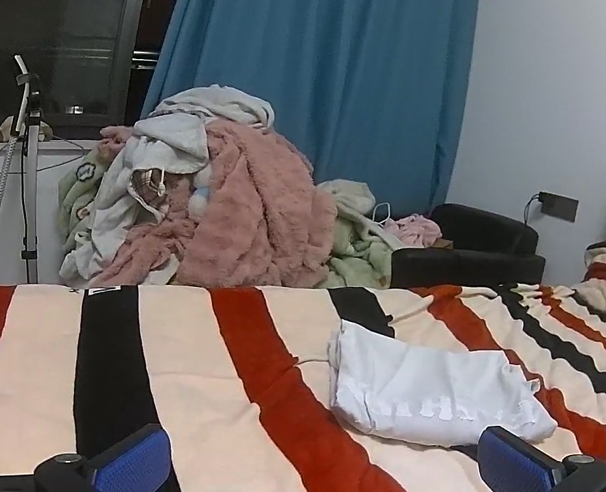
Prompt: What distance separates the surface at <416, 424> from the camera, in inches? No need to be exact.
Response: Looks like 20 inches.

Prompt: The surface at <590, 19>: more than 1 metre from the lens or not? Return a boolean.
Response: true

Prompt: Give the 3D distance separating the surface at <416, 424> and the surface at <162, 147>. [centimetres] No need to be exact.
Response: Estimated: 111 centimetres.

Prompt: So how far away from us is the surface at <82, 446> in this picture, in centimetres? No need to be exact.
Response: I'd estimate 39 centimetres.

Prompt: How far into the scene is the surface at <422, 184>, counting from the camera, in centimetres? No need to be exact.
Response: Depth: 224 centimetres.

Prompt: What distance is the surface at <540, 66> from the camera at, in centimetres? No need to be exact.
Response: The surface at <540, 66> sits about 175 centimetres away.

